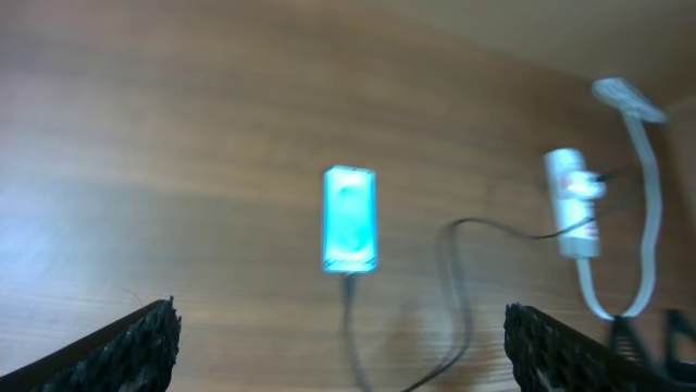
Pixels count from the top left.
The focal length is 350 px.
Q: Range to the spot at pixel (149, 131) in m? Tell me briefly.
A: About 0.440 m from the camera.
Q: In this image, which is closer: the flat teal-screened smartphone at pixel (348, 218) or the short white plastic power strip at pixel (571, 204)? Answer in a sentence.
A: The nearer one is the flat teal-screened smartphone.
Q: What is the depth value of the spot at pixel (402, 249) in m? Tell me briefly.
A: Somewhere near 0.512 m.
